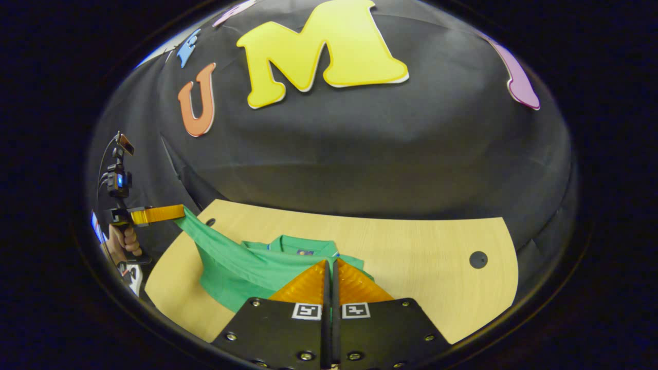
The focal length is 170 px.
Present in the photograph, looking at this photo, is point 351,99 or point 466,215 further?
point 466,215

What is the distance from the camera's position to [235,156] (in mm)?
434

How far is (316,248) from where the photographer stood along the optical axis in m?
0.336

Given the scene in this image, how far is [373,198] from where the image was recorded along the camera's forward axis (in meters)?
0.395

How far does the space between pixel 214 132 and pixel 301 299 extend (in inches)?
22.13

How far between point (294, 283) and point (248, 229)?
398mm

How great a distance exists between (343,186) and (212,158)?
480 millimetres

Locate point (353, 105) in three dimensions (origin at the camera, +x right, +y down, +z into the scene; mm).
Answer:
(49, -192, 289)

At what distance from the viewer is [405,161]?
32.0 centimetres

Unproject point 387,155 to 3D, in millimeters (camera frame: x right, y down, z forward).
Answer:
(124, -82, 327)

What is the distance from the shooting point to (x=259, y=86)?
11.41 inches

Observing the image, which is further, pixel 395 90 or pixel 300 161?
pixel 300 161

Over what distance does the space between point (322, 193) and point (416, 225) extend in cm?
25.2

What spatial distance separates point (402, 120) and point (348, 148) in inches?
5.38

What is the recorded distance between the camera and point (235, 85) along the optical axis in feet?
0.971

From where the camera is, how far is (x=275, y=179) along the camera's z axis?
1.448 feet

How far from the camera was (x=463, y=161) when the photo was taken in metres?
0.266

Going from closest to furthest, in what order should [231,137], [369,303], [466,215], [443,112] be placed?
1. [369,303]
2. [443,112]
3. [466,215]
4. [231,137]

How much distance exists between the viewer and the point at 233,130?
0.379m

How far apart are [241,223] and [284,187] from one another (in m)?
0.196

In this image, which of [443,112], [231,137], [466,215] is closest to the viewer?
[443,112]

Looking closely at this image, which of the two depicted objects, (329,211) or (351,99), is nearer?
(351,99)

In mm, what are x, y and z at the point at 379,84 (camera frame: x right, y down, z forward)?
(96, -229, 244)
